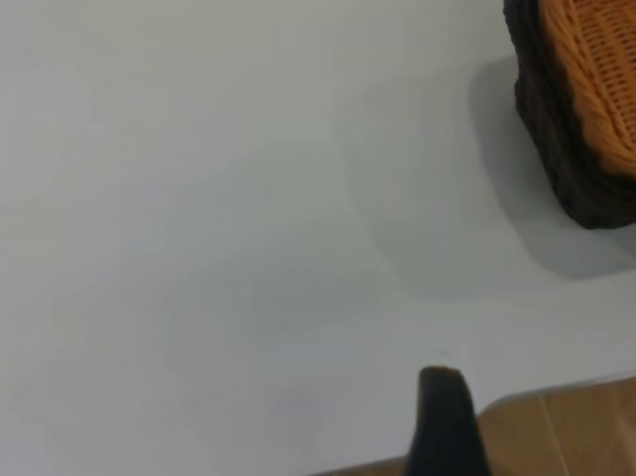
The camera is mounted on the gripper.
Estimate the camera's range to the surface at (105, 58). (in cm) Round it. 61
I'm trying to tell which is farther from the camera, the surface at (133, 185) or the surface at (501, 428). surface at (501, 428)
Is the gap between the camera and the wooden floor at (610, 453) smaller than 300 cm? yes
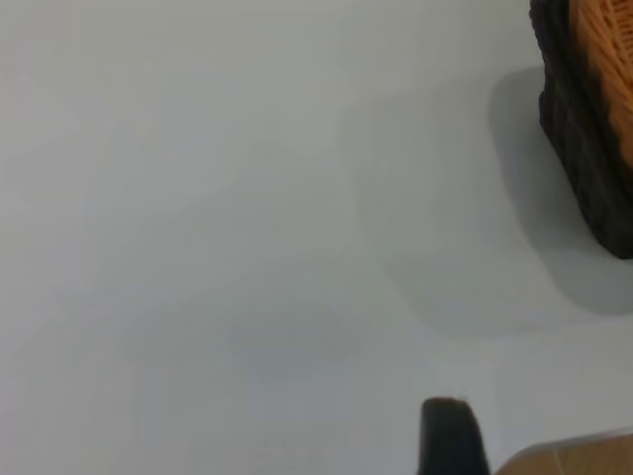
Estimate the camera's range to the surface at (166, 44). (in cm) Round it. 62
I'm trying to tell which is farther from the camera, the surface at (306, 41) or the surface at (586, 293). surface at (306, 41)
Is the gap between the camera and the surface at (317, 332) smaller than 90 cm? yes
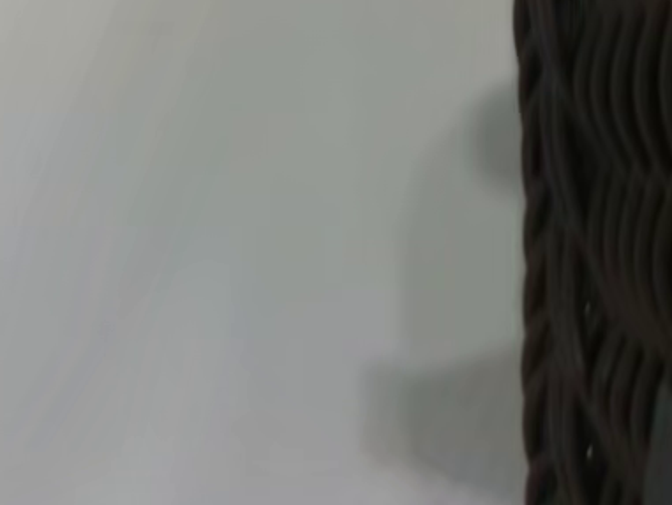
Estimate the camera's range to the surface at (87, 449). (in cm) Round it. 32
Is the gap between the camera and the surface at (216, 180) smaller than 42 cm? yes
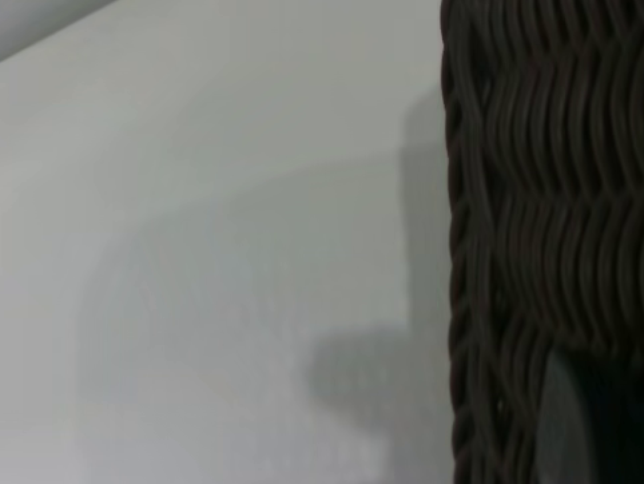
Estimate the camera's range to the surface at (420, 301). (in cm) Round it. 31
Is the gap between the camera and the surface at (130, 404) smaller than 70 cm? yes
